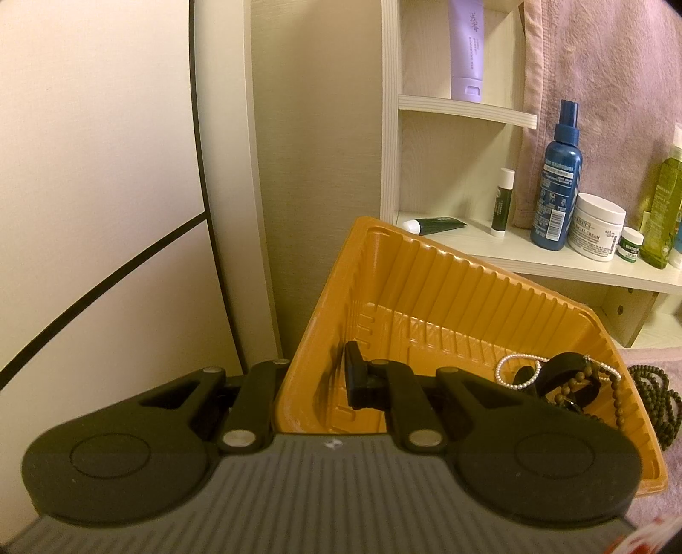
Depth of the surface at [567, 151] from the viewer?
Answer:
Roughly 233 mm
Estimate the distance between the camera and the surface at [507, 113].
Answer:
Roughly 233 mm
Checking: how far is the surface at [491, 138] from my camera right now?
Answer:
Roughly 314 mm
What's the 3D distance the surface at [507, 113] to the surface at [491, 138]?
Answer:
Roughly 85 mm
